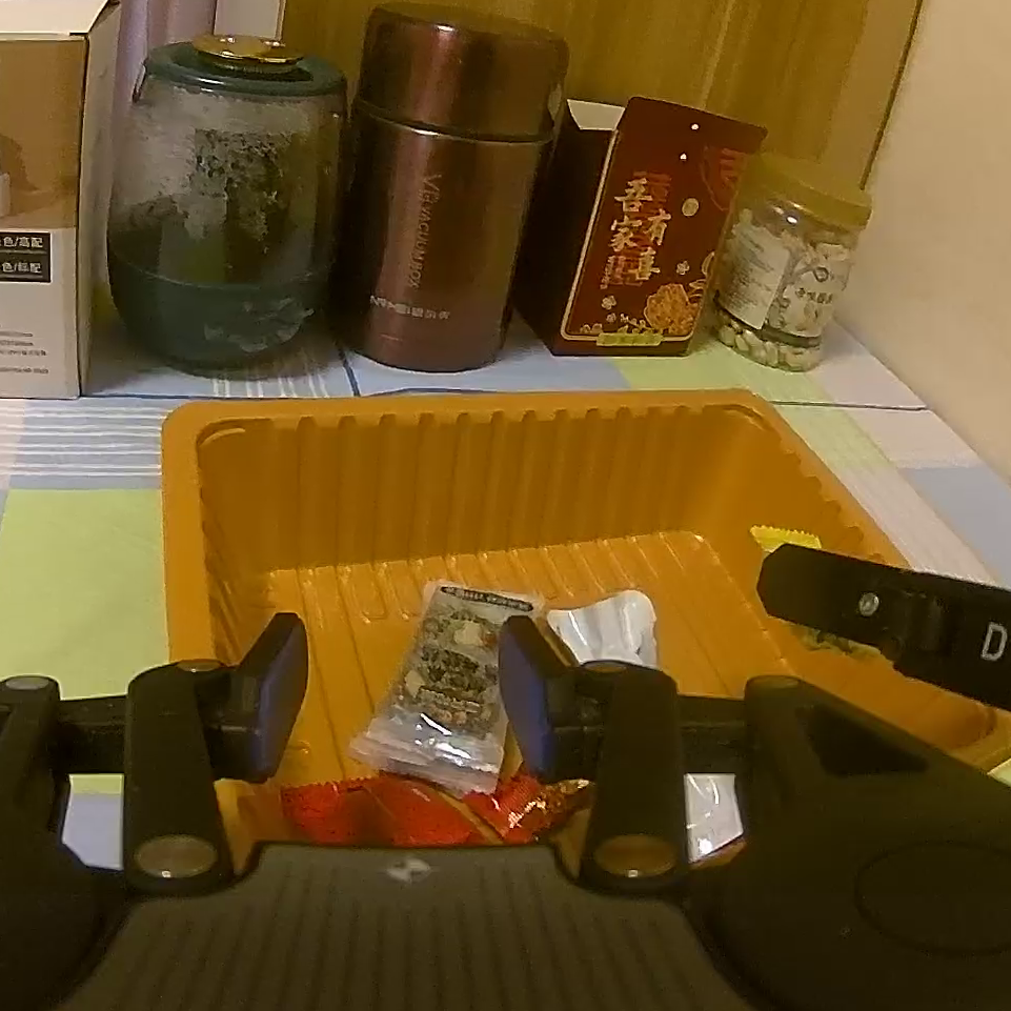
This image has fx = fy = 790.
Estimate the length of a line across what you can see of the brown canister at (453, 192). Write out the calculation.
True size ≈ 9.8 cm
Edges: (349, 174), (527, 205)
Size in pixels = √((527 − 349)² + (205 − 174)²) = 181 px
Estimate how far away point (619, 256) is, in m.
0.453
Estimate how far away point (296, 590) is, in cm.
30.4
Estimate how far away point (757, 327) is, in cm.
52.5
